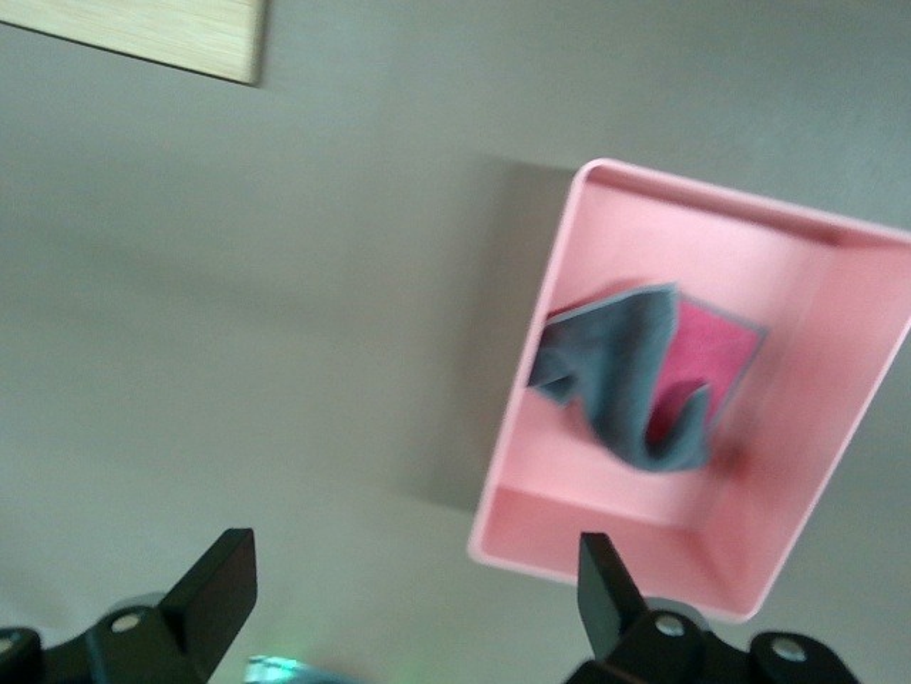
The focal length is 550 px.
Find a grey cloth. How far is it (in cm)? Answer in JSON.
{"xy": [602, 349], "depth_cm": 46.5}
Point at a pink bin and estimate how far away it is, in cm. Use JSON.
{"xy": [703, 537], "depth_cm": 52.8}
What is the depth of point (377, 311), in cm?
49.2
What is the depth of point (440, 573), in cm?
57.9
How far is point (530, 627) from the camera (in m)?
0.593
